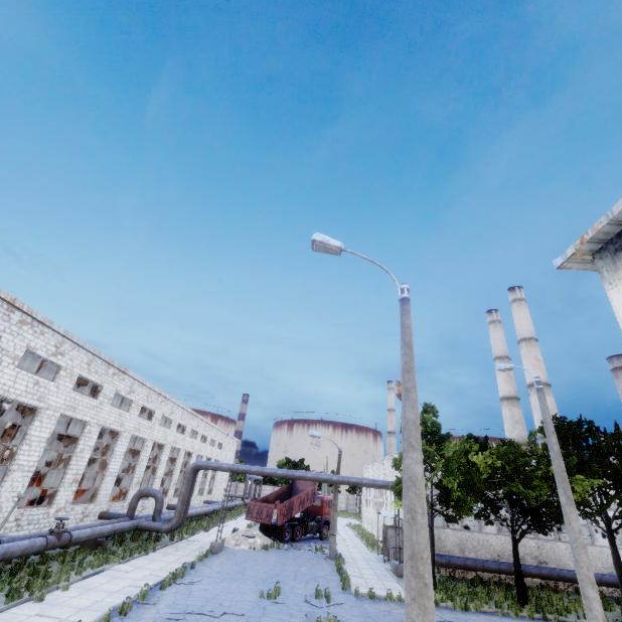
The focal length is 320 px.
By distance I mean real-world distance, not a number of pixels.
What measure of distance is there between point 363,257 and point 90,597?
53.1 ft

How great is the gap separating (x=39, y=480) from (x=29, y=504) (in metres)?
16.0

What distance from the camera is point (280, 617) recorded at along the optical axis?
1246 centimetres

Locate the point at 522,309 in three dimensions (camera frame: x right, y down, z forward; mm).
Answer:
(29920, -178, 45139)

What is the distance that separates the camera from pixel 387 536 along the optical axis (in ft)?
83.3

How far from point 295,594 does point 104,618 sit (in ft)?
27.3

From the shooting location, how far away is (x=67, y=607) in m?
11.3

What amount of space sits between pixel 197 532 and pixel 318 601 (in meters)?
17.7

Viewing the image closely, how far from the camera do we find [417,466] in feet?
19.3

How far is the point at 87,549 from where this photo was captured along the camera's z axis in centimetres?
1841

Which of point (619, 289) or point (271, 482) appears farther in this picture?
point (271, 482)

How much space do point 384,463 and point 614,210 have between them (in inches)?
1297

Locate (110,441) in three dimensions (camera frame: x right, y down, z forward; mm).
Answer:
(-16666, 10850, 27065)

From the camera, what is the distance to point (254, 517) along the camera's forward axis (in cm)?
2778

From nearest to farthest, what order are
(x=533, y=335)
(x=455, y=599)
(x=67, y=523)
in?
(x=455, y=599)
(x=67, y=523)
(x=533, y=335)

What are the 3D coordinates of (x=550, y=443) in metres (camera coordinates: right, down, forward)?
(8.46, 4.69, 11.35)

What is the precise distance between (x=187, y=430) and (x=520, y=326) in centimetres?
4629

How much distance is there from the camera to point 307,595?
15.1 m

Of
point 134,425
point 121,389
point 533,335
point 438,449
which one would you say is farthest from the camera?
point 533,335

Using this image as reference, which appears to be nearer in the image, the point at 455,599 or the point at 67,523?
the point at 455,599

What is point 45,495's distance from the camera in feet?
80.5

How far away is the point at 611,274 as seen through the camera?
702 centimetres
